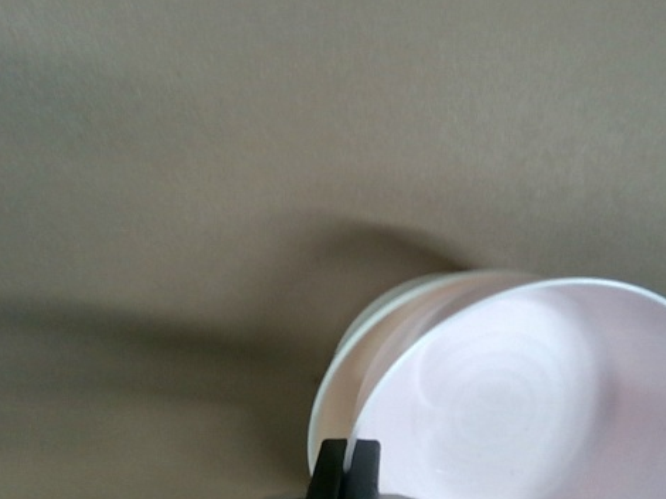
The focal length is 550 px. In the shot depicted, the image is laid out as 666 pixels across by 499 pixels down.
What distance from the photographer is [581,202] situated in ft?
0.692

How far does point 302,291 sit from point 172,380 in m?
0.060

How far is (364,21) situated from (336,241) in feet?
0.250

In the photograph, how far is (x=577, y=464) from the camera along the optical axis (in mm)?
184

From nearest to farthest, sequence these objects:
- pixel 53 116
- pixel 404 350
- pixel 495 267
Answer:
pixel 404 350, pixel 53 116, pixel 495 267

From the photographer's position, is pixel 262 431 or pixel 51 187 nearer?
pixel 51 187

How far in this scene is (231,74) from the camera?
191 millimetres

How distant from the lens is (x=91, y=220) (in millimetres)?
197

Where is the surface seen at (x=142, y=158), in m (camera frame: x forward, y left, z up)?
(0.194, 0.064, 0.031)

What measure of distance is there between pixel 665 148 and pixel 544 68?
61 mm

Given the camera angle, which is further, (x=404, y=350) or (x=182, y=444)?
(x=182, y=444)

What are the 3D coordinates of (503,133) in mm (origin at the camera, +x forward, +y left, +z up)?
(203, -64, 43)

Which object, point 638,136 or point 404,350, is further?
point 638,136

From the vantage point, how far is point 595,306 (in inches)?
6.87

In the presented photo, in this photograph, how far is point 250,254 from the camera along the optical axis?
0.670 ft

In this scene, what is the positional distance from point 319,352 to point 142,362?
0.066 meters

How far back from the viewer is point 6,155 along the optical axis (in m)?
0.191

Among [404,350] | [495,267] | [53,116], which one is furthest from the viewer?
[495,267]

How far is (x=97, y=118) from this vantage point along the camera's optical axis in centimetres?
19.0

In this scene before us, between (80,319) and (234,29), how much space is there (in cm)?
11.5

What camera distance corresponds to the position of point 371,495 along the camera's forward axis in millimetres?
126

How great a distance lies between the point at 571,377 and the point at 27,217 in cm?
19.5

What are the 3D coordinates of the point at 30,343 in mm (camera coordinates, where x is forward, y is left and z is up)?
(204, 108, -34)
